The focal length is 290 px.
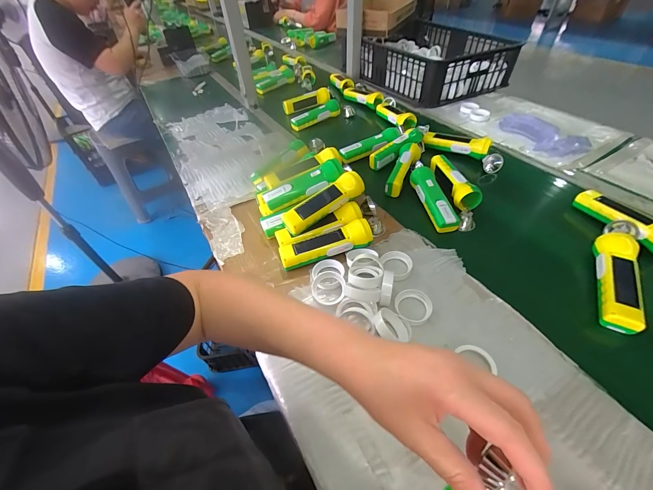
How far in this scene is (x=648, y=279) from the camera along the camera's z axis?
49.7 cm

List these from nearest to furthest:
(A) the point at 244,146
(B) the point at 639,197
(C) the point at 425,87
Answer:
(B) the point at 639,197 < (A) the point at 244,146 < (C) the point at 425,87

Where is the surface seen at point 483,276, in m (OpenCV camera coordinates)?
(0.264, 0.053, 0.483)

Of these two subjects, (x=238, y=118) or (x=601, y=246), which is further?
(x=238, y=118)

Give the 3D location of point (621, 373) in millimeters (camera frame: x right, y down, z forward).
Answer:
(395, 172, 385)

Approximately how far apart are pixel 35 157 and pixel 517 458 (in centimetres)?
127.5

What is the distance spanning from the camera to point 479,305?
43.5cm

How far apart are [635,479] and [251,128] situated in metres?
1.019

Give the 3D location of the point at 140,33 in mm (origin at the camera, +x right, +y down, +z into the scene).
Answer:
(-886, -1010, 1371)

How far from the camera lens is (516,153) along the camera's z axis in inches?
28.75

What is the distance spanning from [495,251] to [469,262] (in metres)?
0.069

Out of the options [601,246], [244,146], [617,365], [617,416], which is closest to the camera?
[617,416]

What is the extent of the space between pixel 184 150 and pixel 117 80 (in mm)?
1012

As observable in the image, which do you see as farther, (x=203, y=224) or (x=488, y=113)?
(x=488, y=113)

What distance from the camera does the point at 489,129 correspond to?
818 millimetres

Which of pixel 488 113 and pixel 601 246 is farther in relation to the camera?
pixel 488 113

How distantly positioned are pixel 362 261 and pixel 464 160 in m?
0.468

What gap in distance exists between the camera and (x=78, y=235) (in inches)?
46.10

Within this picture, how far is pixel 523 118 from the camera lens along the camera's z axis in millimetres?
797

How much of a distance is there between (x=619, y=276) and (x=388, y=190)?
40.0 centimetres

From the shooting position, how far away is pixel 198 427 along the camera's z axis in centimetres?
19.3

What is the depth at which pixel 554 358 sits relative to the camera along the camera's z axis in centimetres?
37.5

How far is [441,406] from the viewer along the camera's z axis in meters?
0.183
